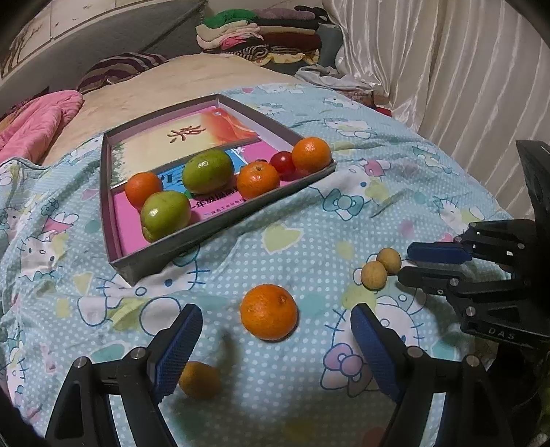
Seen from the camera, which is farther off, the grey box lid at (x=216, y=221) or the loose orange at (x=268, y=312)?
the grey box lid

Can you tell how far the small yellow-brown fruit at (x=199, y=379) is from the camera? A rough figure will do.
roughly 0.10m

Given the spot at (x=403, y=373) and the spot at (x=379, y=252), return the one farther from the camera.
the spot at (x=379, y=252)

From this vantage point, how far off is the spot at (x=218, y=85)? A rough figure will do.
roughly 0.53m

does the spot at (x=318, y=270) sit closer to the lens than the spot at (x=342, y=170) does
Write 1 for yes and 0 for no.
1

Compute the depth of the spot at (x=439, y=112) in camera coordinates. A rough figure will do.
roughly 1.00m

